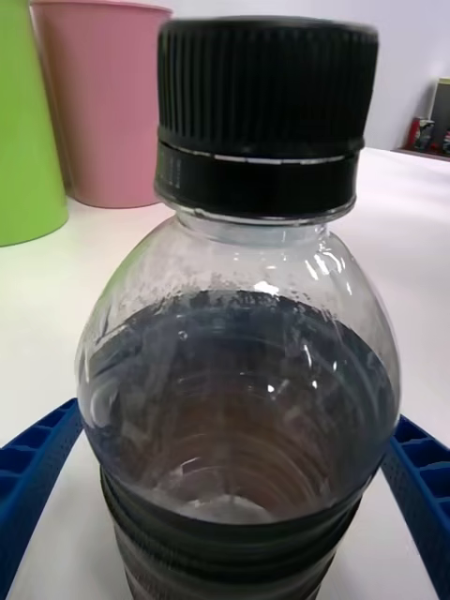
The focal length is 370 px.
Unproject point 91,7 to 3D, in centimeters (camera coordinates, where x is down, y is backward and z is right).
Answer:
(-30.1, -37.2, -13.5)

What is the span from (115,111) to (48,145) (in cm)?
9.0

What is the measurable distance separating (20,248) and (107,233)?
9.3 centimetres

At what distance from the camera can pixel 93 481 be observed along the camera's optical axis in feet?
0.591

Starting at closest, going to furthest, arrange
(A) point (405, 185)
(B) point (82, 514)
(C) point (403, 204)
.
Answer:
(B) point (82, 514), (C) point (403, 204), (A) point (405, 185)

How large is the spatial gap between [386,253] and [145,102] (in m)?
0.334

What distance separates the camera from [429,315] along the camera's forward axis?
12.16 inches

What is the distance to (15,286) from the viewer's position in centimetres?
33.1

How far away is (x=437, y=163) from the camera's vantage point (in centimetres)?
77.3

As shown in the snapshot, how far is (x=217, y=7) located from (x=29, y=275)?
1.913 feet

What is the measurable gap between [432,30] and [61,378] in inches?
62.63

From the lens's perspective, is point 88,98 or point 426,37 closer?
point 88,98

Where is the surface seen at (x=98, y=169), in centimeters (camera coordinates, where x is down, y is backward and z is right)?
(-17.0, -47.0, -16.0)

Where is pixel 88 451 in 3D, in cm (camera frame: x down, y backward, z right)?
(7.9, -19.4, -7.1)

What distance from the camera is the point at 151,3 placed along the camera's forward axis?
547 mm

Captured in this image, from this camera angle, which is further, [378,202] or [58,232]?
[378,202]

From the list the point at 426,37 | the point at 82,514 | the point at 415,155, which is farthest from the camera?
the point at 415,155

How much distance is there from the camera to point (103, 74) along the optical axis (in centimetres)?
40.9

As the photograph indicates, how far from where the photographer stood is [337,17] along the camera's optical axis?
33.72 inches

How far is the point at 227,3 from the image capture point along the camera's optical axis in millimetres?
637

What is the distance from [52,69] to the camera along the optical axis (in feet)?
1.373

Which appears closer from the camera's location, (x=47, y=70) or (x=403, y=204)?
(x=47, y=70)

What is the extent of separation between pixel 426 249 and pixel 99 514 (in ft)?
1.343
